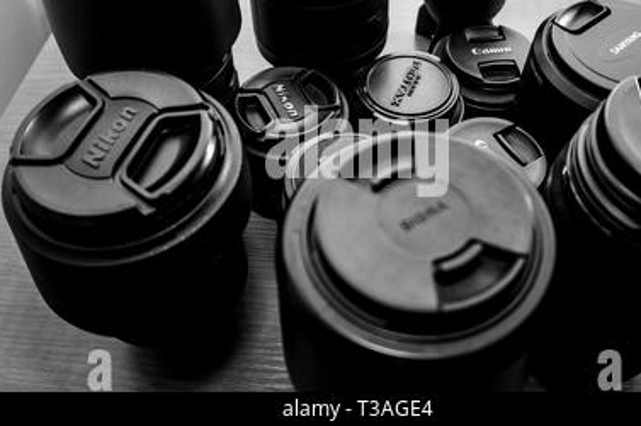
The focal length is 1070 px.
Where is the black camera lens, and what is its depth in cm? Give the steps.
Location: (133, 207)
Endpoints: (85, 82), (184, 343)
Span in the image = √((184 - 85)² + (343 - 82)²) = 279 px
Actual span ≈ 8.8 cm
Distance from the camera = focal length · actual span / span in the image = 1070 · 8.8 / 279 = 33.7 cm
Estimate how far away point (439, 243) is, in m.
0.298
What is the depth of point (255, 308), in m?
0.402
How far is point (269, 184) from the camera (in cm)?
40.9
